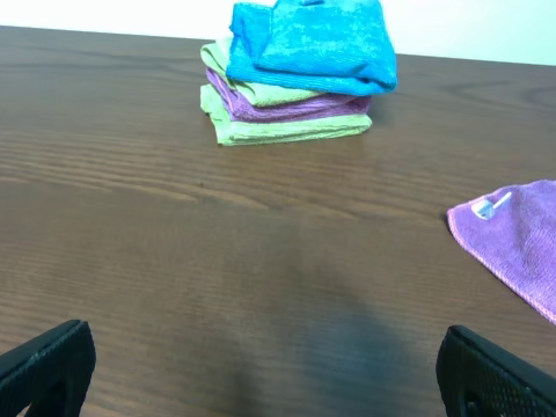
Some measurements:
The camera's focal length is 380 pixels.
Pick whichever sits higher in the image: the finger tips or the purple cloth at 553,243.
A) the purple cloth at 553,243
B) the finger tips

A) the purple cloth at 553,243

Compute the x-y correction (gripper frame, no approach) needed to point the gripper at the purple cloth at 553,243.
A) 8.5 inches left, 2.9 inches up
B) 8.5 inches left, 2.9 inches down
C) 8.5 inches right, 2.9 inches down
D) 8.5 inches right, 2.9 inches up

C) 8.5 inches right, 2.9 inches down

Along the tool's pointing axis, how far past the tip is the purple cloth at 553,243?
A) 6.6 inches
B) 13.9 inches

A) 6.6 inches

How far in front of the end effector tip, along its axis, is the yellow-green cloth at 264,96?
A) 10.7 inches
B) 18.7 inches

A) 10.7 inches

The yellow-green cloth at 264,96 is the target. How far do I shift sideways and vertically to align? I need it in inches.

0.0 inches right, 0.6 inches up

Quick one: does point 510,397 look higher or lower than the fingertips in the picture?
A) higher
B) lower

B) lower

